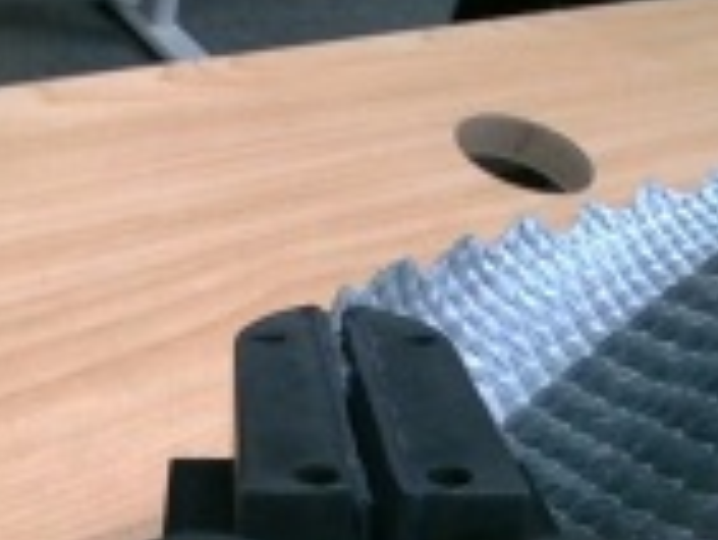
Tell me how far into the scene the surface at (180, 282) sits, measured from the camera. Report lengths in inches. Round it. 11 in, roughly.
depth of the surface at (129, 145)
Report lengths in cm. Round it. Somewhere near 33 cm.
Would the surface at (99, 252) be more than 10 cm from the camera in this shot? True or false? True.
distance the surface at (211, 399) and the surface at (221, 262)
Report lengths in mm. About 54 mm apart.
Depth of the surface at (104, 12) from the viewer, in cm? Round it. It's about 179 cm away.
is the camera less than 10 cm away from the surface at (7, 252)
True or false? False.
